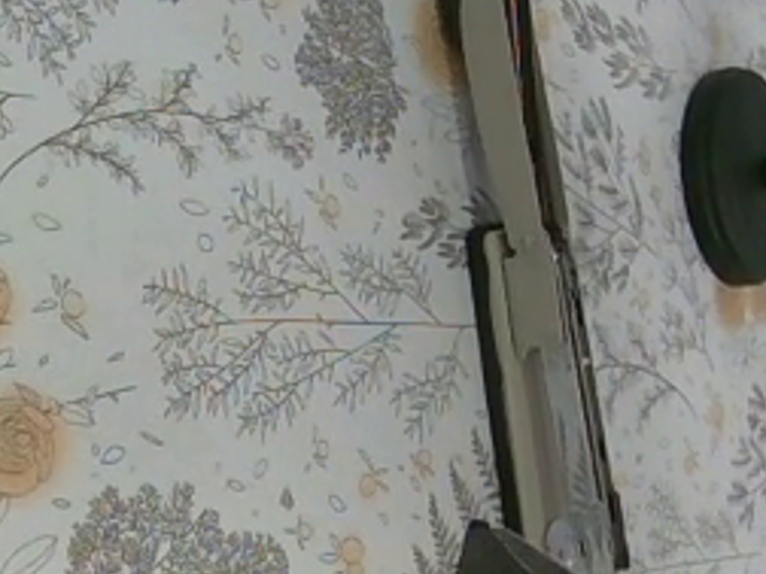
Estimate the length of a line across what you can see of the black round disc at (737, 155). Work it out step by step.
True span: about 11.0 cm
Opposite edges: (731, 71), (747, 283)
Span in the image = sqrt((747 - 731)^2 + (283 - 71)^2) = 213 px
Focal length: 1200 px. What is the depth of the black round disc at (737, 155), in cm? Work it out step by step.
Depth = focal length * true span / span in the image = 1200 * 11.0 / 213 = 62.0 cm
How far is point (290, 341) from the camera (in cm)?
39.1
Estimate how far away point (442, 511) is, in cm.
44.5
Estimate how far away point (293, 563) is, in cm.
38.9
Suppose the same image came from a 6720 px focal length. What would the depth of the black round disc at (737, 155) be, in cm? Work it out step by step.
Depth = focal length * true span / span in the image = 6720 * 11.0 / 213 = 347.0 cm
